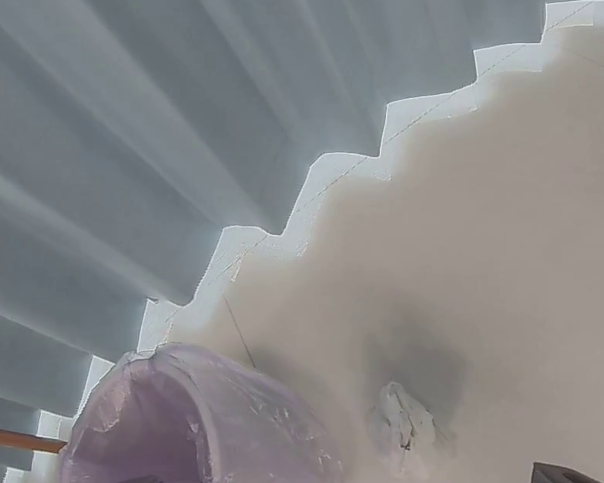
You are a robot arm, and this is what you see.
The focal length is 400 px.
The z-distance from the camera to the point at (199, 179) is 604 millimeters.
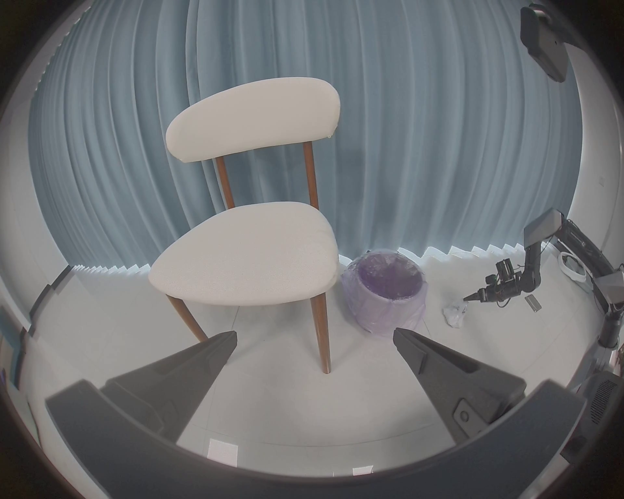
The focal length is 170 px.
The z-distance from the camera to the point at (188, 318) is 316 millimeters.
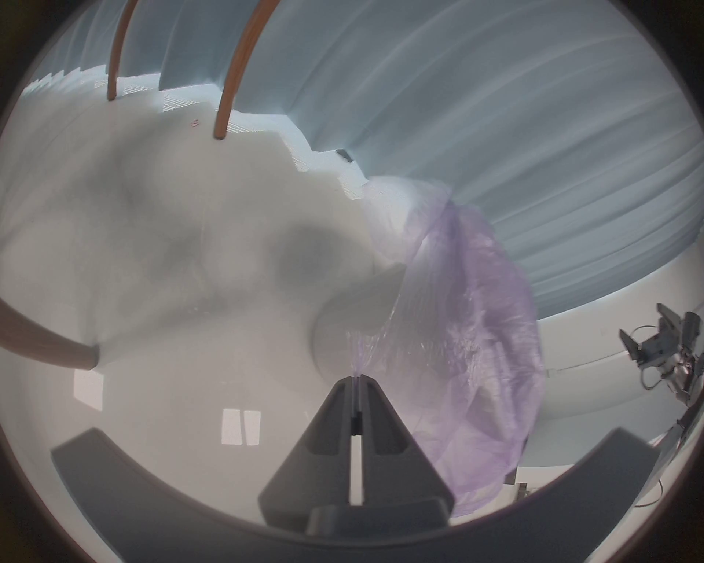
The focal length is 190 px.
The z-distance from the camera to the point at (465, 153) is 405 millimeters.
